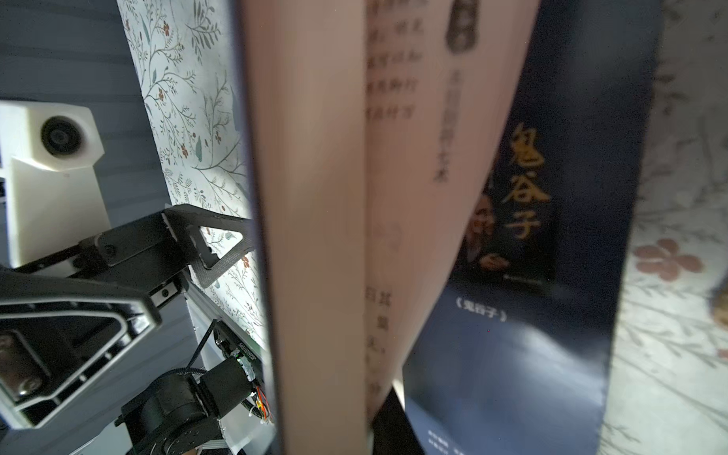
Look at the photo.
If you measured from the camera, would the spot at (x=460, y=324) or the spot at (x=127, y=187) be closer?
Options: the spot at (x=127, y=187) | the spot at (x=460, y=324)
the spot at (x=460, y=324)
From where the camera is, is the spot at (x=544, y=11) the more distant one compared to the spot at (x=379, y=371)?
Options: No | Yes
Yes
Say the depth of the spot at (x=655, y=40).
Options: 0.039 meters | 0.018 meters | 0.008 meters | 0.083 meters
0.083 meters
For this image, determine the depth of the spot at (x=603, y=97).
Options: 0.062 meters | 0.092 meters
0.092 meters
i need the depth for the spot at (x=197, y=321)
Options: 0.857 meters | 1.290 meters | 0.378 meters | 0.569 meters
0.569 meters
